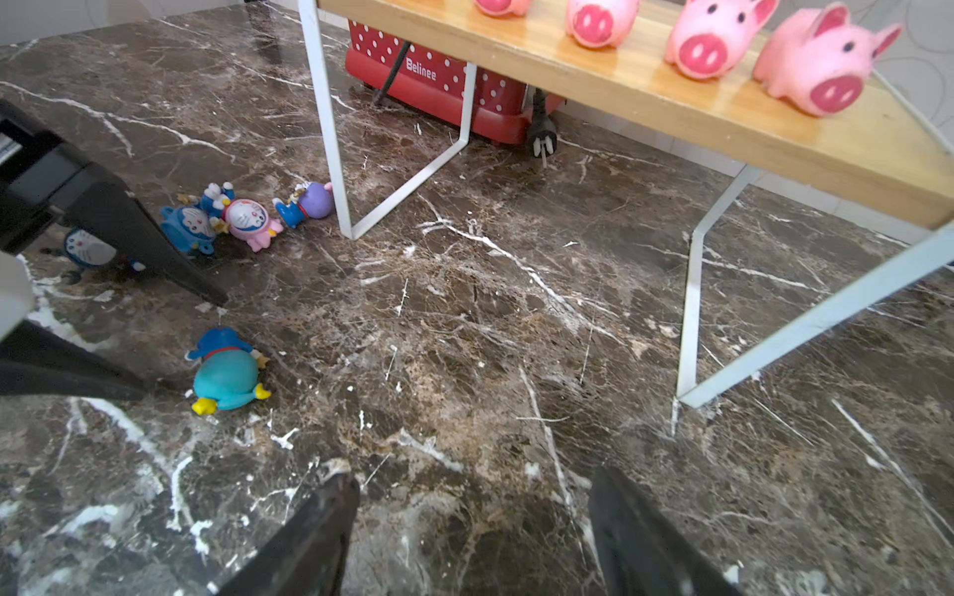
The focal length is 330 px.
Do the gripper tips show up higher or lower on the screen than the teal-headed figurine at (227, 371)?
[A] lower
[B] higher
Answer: A
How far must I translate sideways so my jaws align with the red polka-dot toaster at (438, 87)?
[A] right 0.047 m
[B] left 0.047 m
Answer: B
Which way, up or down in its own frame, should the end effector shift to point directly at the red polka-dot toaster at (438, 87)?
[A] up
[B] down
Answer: A
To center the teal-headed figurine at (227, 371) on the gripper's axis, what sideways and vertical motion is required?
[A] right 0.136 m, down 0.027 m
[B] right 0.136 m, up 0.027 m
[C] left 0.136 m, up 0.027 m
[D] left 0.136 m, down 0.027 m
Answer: D
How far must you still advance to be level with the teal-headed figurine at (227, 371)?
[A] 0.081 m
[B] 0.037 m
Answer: A
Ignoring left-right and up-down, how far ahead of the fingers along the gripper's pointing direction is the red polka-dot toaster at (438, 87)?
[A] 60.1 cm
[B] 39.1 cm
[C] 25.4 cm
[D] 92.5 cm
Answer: B
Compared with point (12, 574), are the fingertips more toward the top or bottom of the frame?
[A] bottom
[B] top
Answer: B
